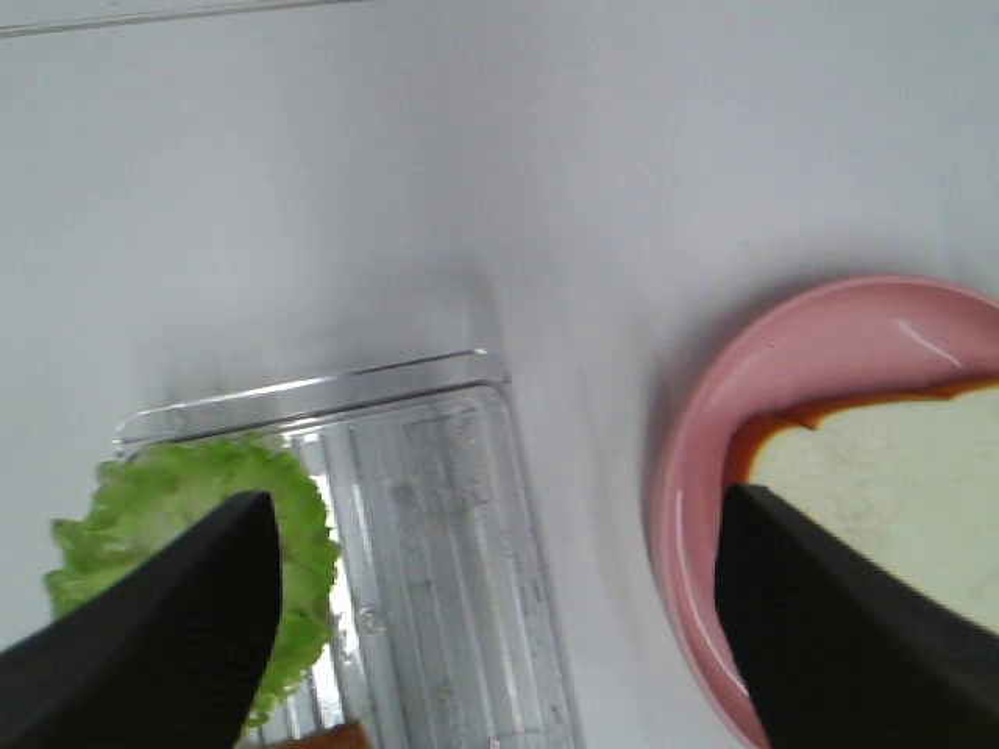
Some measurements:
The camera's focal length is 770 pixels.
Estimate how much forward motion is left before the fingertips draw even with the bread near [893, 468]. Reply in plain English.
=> Approx. 17.2 centimetres.
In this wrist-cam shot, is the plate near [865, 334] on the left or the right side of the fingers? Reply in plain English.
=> Right, judging by the image.
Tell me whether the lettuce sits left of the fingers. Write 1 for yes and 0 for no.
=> 1
